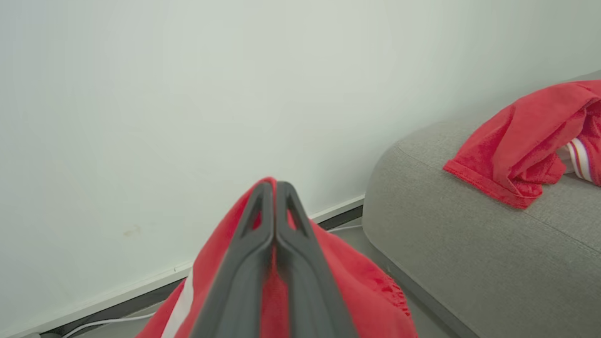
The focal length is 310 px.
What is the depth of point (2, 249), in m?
0.454
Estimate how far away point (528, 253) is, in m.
0.356
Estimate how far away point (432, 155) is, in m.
0.490
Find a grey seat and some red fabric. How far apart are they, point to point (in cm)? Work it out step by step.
Grey seat: at (536, 278), depth ~ 34.9 cm
Red fabric: at (506, 161), depth ~ 37.3 cm
Gap in the image plane ~ 14.2 cm
Depth gap = 37.3 - 34.9 = 2.4 cm
Total distance = sqrt(gap in the image plane**2 + depth gap**2) = sqrt(14.2**2 + 2.4**2) = 14.4 cm
